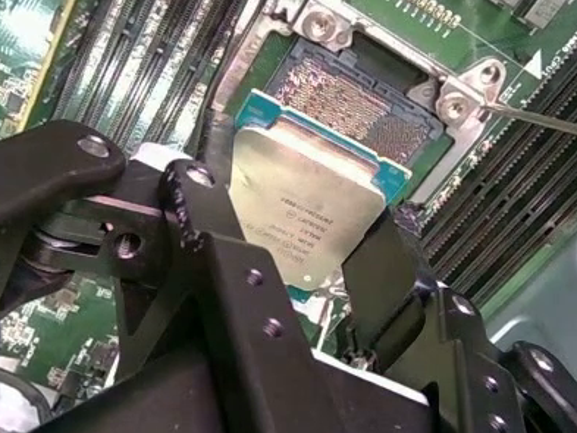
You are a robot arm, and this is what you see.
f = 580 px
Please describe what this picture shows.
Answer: A black gripper holds a processor close to an open socket on a green computer motherboard, with long memory slots on either side.
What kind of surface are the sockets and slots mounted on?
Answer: A green circuit board
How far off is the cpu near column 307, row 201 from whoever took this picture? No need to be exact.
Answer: 15 cm.
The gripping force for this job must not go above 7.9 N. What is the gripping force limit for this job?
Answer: The gripping force limit is 7.9 N.
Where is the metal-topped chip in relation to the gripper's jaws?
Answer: The chip is between the black jaws of the gripper.
